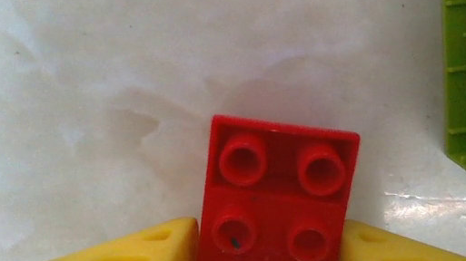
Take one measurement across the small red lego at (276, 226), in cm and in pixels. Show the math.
Physical size ~ 3.2 cm
Endpoints: (202, 217), (341, 234)
Apparent size = sqrt((341 - 202)**2 + (234 - 217)**2) = 140 px
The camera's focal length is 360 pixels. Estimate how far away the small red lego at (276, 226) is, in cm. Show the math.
Distance = focal length * physical size / apparent size = 360 * 3.2 / 140 = 8.2 cm
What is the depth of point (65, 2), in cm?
8.8
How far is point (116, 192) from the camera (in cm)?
9.9
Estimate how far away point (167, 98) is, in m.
0.093
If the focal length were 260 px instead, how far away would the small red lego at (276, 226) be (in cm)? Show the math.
Distance = focal length * physical size / apparent size = 260 * 3.2 / 140 = 5.9 cm
